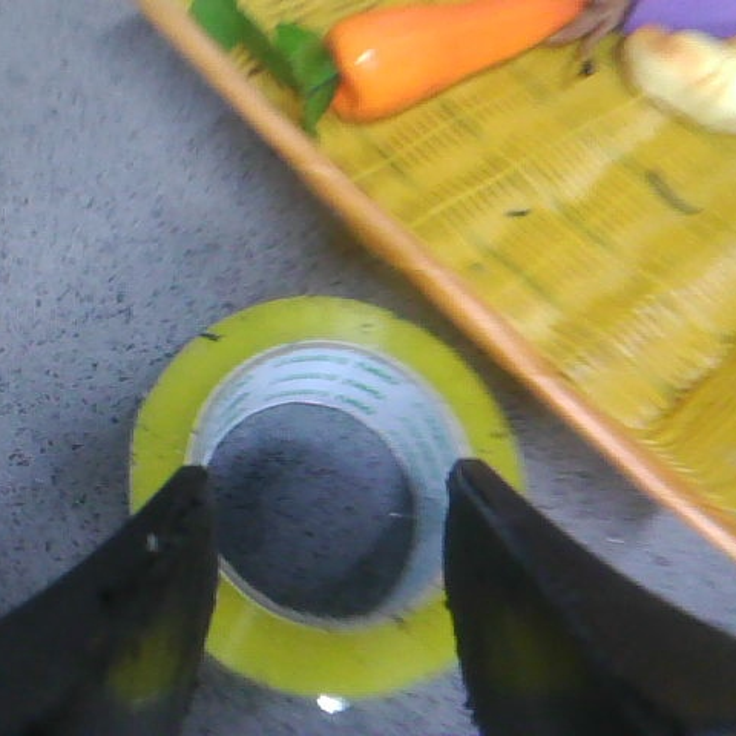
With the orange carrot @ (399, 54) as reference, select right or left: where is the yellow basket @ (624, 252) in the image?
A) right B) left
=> A
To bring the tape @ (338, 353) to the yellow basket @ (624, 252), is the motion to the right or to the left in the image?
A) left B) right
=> B
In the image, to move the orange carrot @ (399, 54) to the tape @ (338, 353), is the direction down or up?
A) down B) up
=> A
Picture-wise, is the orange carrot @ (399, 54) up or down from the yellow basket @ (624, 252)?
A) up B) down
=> A
